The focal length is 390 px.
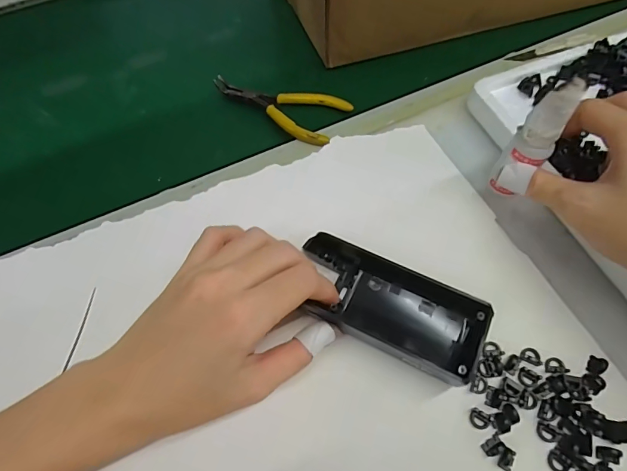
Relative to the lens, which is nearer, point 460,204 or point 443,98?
point 460,204

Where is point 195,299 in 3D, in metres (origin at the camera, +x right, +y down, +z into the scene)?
(-0.052, 0.028, 0.173)

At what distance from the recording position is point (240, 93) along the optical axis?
334 millimetres

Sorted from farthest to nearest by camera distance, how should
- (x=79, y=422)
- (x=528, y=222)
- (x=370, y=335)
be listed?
(x=528, y=222), (x=370, y=335), (x=79, y=422)

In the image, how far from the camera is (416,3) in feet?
1.112

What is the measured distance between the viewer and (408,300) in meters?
0.232

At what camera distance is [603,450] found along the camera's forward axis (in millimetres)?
193

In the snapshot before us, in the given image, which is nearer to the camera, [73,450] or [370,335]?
[73,450]

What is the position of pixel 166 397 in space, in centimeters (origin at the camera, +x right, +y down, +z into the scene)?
(-6.4, 7.0, 16.9)

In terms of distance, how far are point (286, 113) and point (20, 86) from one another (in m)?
0.243

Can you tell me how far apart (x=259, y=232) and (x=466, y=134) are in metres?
0.185

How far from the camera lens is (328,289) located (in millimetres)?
203

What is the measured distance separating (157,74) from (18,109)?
0.122m

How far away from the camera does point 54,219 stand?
1.148 ft

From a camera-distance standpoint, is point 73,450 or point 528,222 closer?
point 73,450

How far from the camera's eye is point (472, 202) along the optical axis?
267 mm

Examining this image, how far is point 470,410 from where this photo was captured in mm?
206

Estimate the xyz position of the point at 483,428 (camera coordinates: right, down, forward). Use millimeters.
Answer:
(88, 100, 202)

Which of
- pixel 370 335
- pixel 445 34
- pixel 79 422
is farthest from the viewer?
pixel 445 34

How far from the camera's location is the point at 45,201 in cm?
34.7

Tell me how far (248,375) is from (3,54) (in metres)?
0.401

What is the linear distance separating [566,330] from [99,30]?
46.7 cm

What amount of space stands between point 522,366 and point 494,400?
0.026 metres
